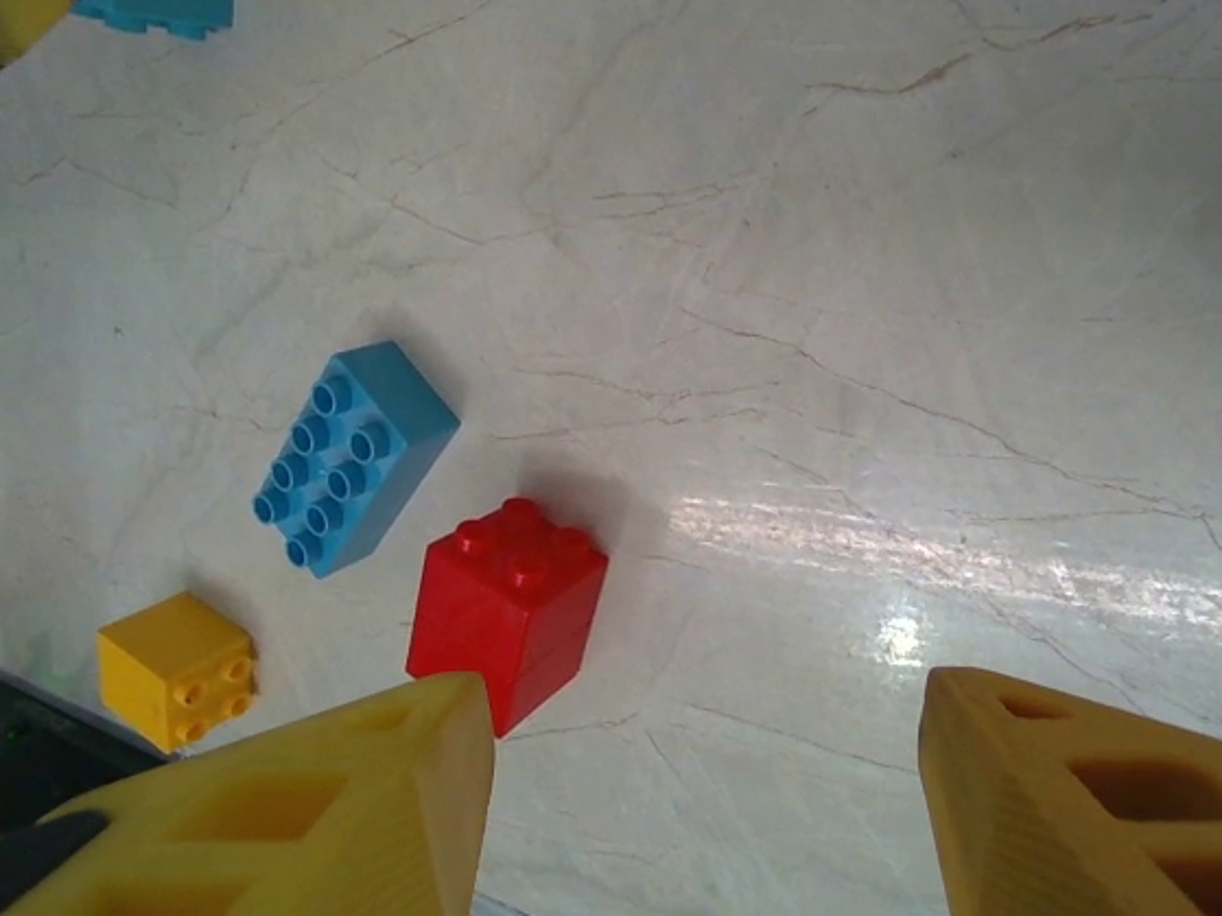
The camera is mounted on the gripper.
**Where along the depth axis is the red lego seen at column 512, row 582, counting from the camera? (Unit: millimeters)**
192

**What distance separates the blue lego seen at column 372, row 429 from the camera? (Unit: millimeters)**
213

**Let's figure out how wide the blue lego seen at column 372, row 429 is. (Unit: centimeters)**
3.4

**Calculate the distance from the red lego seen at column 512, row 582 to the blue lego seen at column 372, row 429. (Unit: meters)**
0.055

